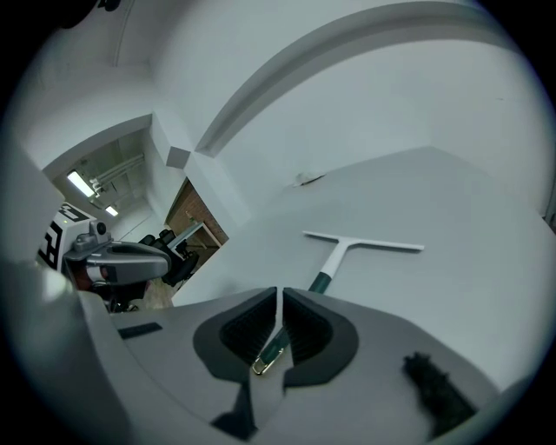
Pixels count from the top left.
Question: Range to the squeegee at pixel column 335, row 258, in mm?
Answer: Approximately 201 mm.

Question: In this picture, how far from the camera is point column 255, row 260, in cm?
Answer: Close to 36.0 cm.

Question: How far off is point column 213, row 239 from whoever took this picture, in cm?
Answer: 252.7 cm, roughly.

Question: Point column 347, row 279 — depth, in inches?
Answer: Looks like 7.3 in.

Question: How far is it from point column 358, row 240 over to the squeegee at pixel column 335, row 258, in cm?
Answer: 6.5 cm

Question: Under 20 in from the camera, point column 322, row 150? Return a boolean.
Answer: False

